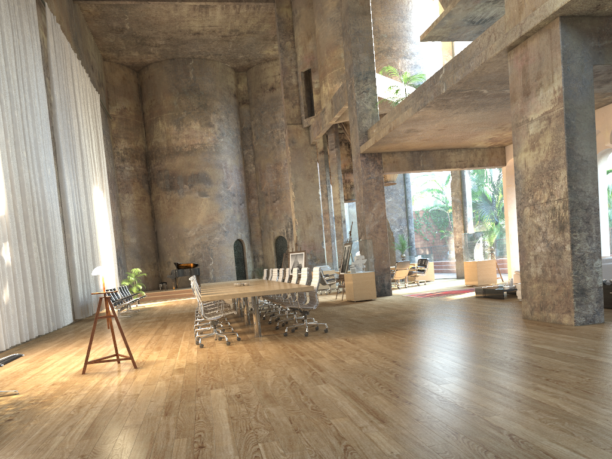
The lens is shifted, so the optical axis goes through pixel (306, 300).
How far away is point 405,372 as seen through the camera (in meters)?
4.94

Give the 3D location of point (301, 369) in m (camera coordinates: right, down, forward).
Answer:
(-0.05, 0.72, 5.53)

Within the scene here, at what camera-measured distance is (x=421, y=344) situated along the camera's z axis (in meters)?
6.37

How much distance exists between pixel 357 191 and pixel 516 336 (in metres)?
8.90

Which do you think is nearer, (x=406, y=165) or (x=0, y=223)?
(x=0, y=223)

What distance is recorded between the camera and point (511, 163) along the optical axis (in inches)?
581

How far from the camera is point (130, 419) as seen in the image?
163 inches

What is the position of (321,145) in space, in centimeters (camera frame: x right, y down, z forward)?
(66, -643, 2178)

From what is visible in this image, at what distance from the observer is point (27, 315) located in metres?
10.2

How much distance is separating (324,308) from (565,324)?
6.21 meters

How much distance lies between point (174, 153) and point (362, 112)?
48.5 ft

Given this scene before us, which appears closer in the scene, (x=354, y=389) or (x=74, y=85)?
(x=354, y=389)

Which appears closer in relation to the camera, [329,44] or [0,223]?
[0,223]

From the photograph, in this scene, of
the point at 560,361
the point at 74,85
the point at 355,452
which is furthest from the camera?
the point at 74,85

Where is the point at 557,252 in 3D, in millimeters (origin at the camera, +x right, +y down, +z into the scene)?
(3314, -633, 6925)

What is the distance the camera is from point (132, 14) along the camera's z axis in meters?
21.0

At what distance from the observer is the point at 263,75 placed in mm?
27246

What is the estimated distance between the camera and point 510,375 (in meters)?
4.49

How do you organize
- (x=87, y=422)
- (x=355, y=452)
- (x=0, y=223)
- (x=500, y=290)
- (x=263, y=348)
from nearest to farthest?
(x=355, y=452), (x=87, y=422), (x=263, y=348), (x=0, y=223), (x=500, y=290)

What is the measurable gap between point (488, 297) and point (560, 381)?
742cm

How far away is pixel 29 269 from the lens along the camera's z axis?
10.5 m

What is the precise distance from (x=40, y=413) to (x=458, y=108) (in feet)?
30.0

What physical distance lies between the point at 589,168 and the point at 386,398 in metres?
4.60
